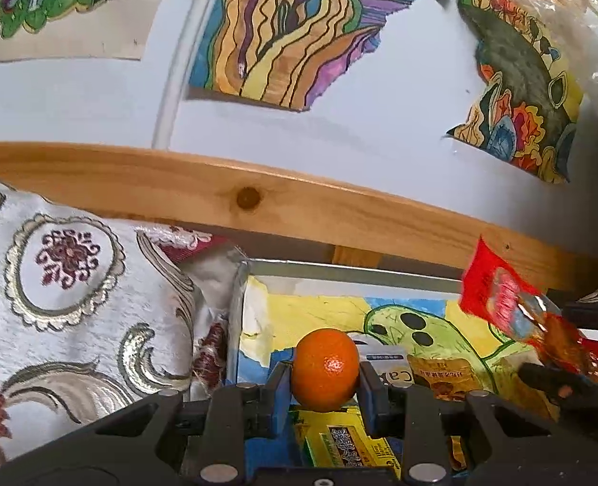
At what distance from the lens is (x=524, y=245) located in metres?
0.36

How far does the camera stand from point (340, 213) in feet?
1.03

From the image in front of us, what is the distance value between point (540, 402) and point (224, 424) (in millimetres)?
247

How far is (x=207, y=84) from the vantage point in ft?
1.07

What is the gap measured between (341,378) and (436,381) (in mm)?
148

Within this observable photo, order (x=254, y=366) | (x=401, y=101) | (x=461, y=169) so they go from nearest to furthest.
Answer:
(x=254, y=366) → (x=401, y=101) → (x=461, y=169)

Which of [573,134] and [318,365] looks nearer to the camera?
[318,365]

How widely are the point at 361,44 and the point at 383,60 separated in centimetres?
3.0

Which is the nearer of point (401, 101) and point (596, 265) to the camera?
point (401, 101)

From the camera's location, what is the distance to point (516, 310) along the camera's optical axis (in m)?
0.17

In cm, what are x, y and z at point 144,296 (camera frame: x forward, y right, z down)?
(18.2, -8.6, 2.8)

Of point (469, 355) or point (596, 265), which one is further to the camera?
point (596, 265)

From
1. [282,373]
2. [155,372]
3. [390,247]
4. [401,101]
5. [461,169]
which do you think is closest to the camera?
[282,373]

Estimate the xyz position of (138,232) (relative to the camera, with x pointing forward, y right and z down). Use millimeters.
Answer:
(228, -110, -9)

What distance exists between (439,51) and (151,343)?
41.7 cm

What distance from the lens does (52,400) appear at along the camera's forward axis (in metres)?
0.11

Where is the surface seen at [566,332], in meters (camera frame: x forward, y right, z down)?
(0.163, 0.160, 0.049)

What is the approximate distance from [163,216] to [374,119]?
0.24m

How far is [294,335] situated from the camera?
0.28m

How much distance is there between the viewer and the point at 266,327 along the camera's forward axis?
0.889 ft

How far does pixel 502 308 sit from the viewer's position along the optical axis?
164 mm

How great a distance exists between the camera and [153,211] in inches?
11.03

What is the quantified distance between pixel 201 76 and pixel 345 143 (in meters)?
0.17
